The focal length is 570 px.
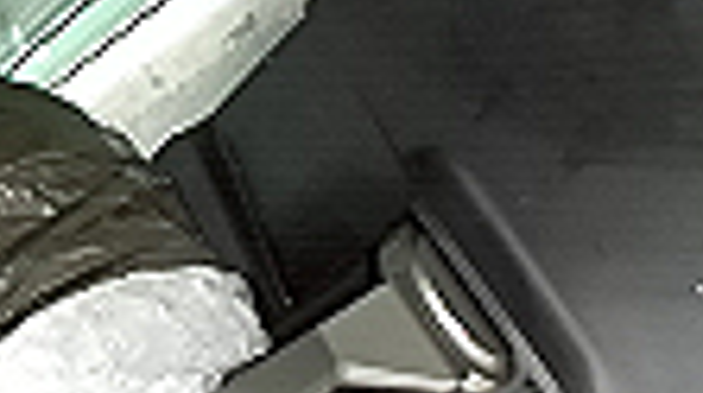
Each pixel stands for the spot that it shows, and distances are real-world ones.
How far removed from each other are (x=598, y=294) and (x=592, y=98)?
0.134m

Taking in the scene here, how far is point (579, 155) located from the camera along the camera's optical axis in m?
0.408

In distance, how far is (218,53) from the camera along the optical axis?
92.1 centimetres

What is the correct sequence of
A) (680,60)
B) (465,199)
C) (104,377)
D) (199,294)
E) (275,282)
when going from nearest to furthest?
(104,377), (199,294), (680,60), (465,199), (275,282)

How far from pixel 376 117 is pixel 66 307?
0.278 m

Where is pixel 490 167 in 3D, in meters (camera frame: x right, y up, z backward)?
(0.102, 0.022, -0.433)

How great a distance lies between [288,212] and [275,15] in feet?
1.354

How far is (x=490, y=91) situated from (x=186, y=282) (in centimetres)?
25.8

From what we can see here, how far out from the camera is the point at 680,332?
38.6 cm

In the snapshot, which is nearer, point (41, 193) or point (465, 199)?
point (41, 193)

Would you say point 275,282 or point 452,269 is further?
point 275,282

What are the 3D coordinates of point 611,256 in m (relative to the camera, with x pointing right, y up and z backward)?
(0.174, -0.040, -0.401)

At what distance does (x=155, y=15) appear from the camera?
38.34 inches

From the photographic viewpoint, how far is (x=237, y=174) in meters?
0.566

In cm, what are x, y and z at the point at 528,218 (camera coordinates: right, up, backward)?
(12.6, -1.5, -42.2)

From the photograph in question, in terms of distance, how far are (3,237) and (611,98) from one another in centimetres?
38.8

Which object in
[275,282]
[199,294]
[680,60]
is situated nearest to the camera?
[199,294]

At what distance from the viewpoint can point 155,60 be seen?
3.321ft

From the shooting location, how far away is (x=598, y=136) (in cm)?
40.2

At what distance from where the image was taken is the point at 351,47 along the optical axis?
0.483 m

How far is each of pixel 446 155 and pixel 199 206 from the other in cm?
27.7

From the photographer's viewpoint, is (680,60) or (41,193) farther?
(680,60)

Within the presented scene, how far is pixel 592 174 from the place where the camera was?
1.328 feet
